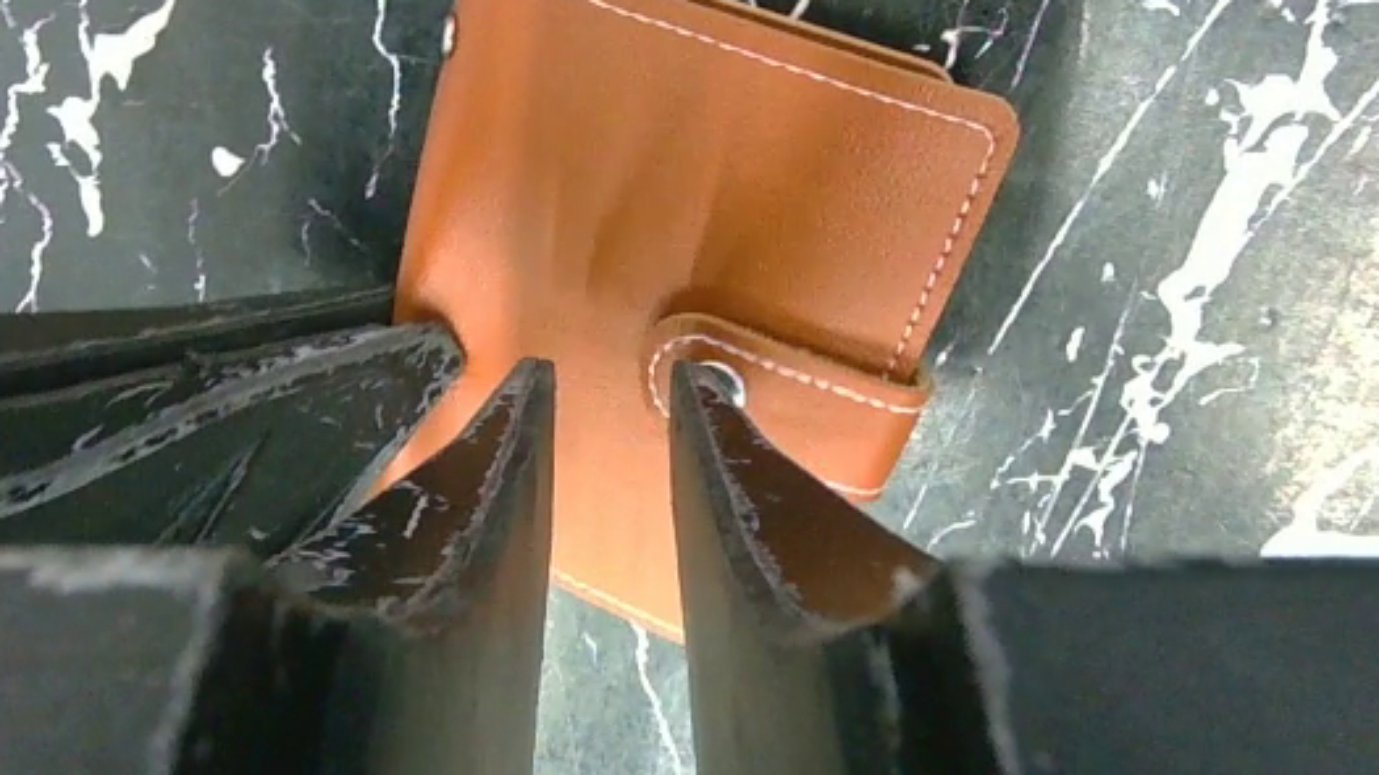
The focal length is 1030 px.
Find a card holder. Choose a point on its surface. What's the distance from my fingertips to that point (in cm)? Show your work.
Where the fingertips would meet: pixel (615, 395), depth ≈ 14.9 cm
Card holder: pixel (673, 172), depth ≈ 14.8 cm
Forward = object depth - fingertip depth = 14.8 - 14.9 = -0.1 cm
Right of the fingertips ≈ 0.8 cm
Down from the fingertips ≈ -3.2 cm
Distance = √(forward² + right² + down²) = √((-0.1)² + 0.8² + (-3.2)²) = 3.3 cm
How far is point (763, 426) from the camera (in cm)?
15.5
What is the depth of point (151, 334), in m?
0.139
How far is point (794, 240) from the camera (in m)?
0.147
